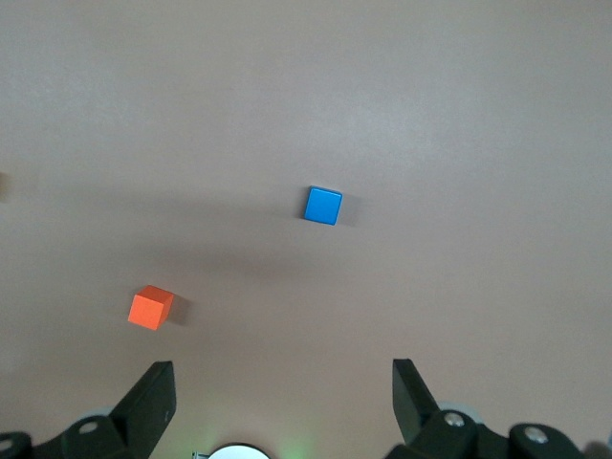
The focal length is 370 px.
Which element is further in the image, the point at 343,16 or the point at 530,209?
the point at 530,209

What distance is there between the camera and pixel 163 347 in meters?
0.673

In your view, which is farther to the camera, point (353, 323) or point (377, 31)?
point (353, 323)

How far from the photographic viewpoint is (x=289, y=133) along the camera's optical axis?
0.595 meters

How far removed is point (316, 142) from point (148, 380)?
1.675 feet

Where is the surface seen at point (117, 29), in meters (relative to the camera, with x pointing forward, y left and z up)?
(0.569, 0.297, 0.314)

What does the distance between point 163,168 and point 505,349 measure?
0.673 meters

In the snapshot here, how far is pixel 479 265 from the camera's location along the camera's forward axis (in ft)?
2.067

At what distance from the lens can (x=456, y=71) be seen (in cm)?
57.1

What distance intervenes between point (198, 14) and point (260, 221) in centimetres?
33.3

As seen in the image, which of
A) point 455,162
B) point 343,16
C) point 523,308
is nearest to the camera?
point 343,16

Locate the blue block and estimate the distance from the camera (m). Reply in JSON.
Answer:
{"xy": [324, 205], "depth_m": 0.571}

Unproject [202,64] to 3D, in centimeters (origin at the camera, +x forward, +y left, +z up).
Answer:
(57.7, 16.6, 26.1)

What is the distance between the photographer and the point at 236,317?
0.658 m

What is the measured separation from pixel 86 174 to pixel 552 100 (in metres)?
0.763

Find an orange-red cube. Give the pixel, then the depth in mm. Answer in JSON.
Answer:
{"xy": [151, 306], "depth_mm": 604}

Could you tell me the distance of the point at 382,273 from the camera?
63.6 cm

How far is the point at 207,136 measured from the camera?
0.598 m

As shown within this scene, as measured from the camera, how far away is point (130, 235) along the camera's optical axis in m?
0.633
